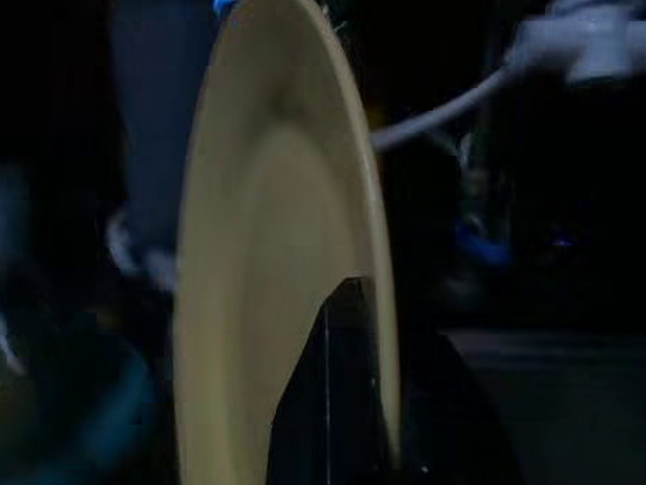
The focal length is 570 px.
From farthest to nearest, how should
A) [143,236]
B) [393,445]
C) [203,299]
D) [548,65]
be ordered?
[143,236]
[548,65]
[203,299]
[393,445]

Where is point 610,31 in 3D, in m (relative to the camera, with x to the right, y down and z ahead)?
(0.161, -0.118, 0.310)

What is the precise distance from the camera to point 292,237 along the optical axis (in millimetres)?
170

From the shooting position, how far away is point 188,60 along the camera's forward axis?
399 mm

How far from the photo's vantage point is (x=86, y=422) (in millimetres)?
273

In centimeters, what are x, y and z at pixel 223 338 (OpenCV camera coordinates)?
(-4.0, 3.8, 22.9)

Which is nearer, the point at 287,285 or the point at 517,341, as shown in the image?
the point at 287,285

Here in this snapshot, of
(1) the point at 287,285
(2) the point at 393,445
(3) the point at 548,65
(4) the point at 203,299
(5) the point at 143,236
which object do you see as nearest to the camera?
(2) the point at 393,445

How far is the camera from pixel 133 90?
0.418m

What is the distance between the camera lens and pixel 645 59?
316mm

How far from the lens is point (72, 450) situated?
0.839ft

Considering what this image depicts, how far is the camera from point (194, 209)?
0.752 feet

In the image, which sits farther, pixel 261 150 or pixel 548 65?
pixel 548 65

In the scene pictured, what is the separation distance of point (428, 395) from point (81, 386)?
10.45 inches

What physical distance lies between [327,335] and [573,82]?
30.8 cm

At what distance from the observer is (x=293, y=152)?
0.168m

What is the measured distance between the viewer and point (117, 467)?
0.260m

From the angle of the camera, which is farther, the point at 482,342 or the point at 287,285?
the point at 482,342

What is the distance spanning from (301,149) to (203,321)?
0.103m

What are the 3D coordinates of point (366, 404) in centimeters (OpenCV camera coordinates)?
(0.6, 2.0, 7.2)

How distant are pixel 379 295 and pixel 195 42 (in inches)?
14.32

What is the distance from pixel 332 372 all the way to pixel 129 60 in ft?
1.305
